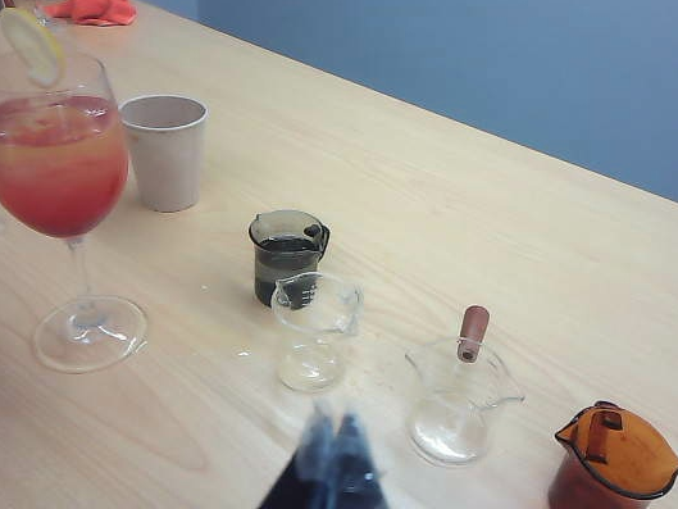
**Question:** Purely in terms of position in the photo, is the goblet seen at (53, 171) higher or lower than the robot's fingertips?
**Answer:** higher

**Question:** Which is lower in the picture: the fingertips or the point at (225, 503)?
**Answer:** the point at (225, 503)

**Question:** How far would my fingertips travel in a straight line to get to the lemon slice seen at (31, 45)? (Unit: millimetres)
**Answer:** 334 millimetres

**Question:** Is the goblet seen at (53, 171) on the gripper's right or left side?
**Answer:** left

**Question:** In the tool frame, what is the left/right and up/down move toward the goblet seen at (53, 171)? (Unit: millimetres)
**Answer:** left by 179 millimetres / down by 71 millimetres

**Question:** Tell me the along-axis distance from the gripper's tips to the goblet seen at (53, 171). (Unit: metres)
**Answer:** 0.213 metres

